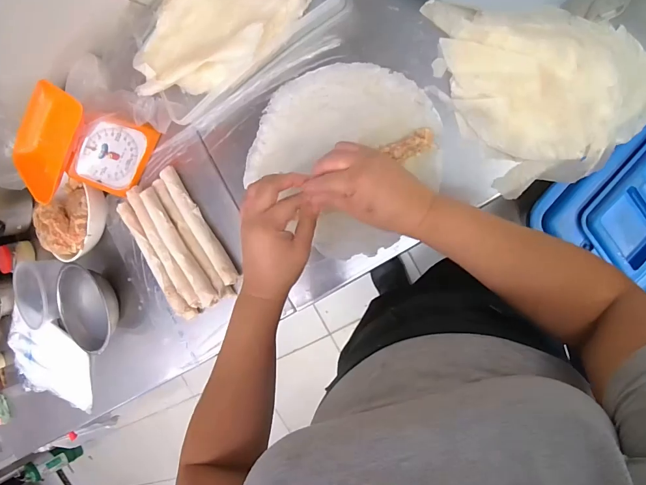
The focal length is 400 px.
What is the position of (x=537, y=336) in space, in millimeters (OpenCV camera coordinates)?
(200, 84, 326)

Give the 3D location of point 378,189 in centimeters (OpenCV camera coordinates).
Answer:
(5.2, -4.9, 36.8)

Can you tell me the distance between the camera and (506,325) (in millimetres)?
339

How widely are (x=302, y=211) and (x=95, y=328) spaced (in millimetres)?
453

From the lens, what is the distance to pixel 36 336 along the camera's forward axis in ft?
2.452

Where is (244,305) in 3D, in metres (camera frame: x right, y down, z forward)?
(-0.081, 0.065, 0.405)

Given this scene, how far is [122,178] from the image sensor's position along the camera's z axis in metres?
0.593

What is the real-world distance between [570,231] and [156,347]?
2.544 feet

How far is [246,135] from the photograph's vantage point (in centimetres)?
53.7

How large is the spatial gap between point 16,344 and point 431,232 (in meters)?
0.994

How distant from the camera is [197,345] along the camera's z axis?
2.026 feet

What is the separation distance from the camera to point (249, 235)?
0.403 metres

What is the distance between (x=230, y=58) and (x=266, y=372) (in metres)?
0.391

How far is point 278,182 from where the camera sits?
0.418m

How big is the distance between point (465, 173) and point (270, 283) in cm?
25.8

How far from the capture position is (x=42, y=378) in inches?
30.25

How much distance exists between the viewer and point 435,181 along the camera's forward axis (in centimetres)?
46.1

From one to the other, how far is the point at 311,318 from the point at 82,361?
89.3 centimetres

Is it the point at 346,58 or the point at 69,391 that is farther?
the point at 69,391
